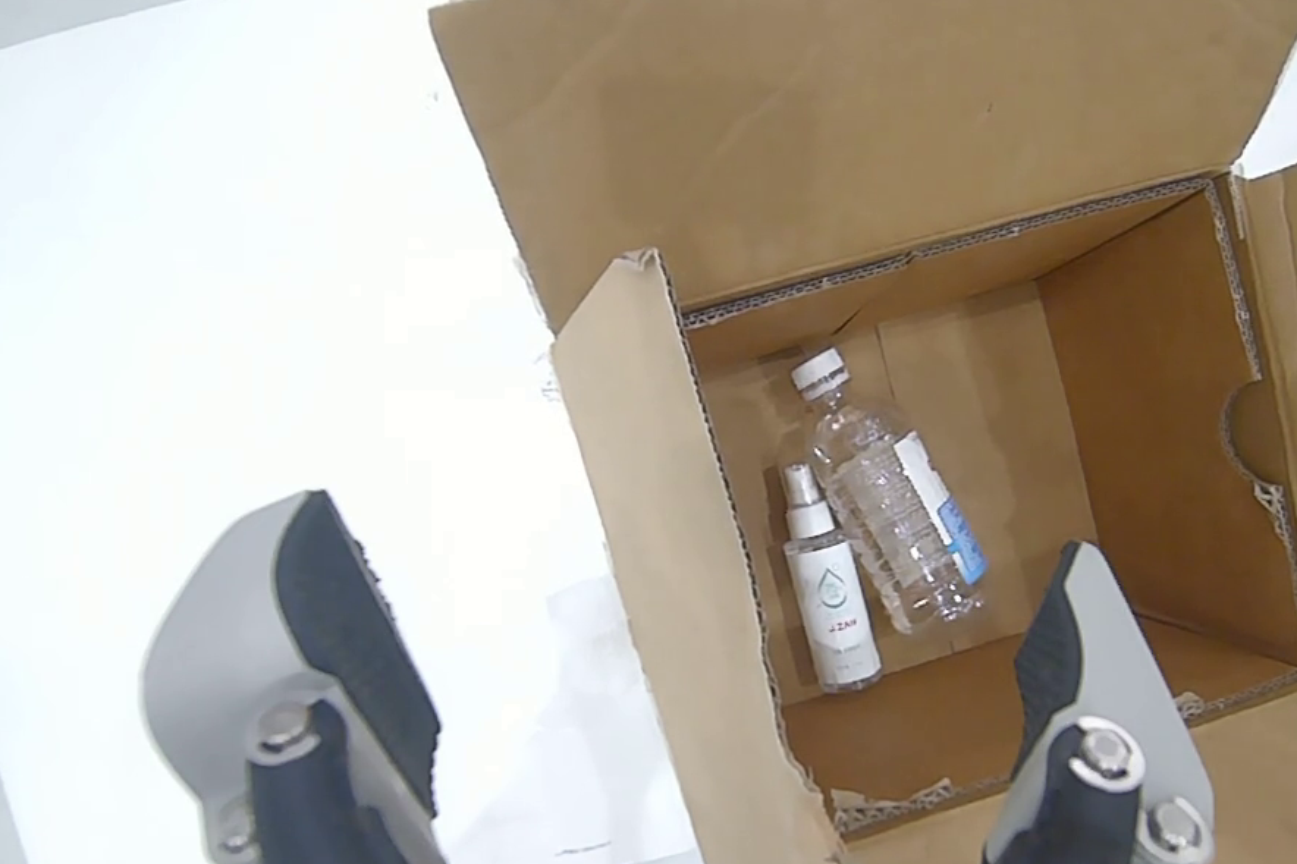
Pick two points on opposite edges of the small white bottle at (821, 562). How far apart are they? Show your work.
Physical size ≈ 14.0 cm
Endpoints: (795, 462), (854, 690)
Apparent size = √((854 − 795)² + (690 − 462)²) = 236 px
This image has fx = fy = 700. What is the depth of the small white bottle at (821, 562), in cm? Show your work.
Depth = focal length × physical size ÷ apparent size = 700 × 14.0 ÷ 236 = 41.5 cm
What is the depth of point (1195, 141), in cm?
27.8
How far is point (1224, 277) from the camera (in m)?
0.314
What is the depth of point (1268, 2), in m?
0.235
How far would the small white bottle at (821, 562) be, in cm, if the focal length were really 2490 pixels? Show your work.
Depth = focal length × physical size ÷ apparent size = 2490 × 14.0 ÷ 236 = 147.7 cm
